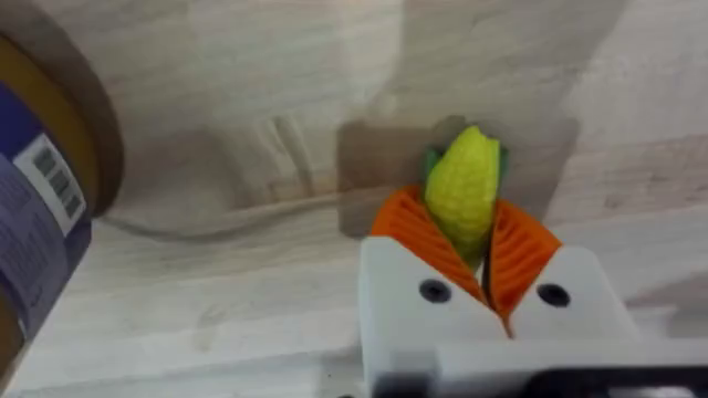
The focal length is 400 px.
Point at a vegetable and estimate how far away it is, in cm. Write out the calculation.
Position in the image: (465, 192)
Opposite edges: (424, 187), (494, 203)
Apparent size = √((494 - 424)² + (203 - 187)²) = 72 px
True size ≈ 3.2 cm
Depth = focal length · true size / apparent size = 400 · 3.2 / 72 = 17.8 cm
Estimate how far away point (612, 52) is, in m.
0.165
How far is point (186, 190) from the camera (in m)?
0.194
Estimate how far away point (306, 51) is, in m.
0.160
